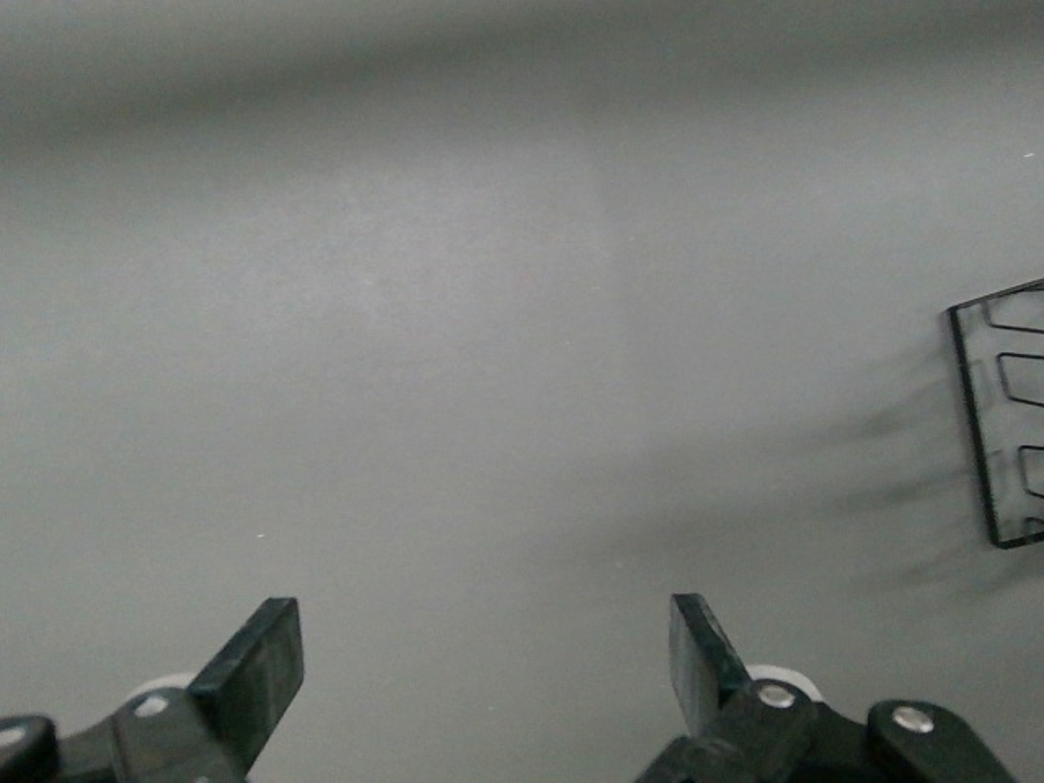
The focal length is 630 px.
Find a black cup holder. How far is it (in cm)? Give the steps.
Location: (1004, 424)
Endpoints: (995, 294), (995, 545)
Apparent span = 545 - 294 = 251 px
Physical span ≈ 22.8 cm
Distance = focal length × physical span / apparent span = 630 × 22.8 / 251 = 57.2 cm
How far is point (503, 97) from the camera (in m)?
0.54
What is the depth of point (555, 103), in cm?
53.6
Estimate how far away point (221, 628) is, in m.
0.59
